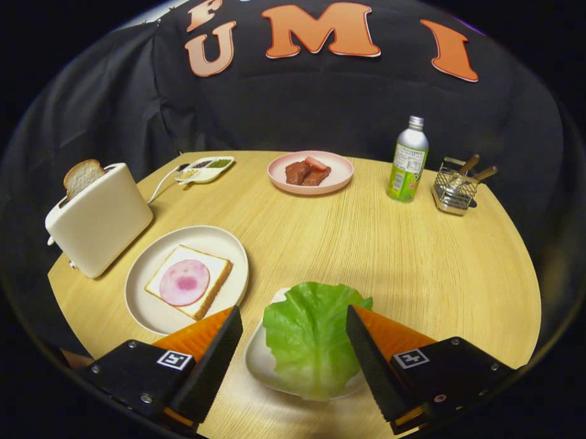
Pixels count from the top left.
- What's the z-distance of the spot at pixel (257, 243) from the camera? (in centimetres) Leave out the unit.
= 32.6
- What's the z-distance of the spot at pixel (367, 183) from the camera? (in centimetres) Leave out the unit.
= 44.3
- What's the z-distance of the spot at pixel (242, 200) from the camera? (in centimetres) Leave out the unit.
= 43.5
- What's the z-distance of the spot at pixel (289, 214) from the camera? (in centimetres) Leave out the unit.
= 38.2
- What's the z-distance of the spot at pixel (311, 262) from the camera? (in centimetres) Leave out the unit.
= 28.6
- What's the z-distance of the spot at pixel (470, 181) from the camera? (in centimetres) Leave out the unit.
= 26.4
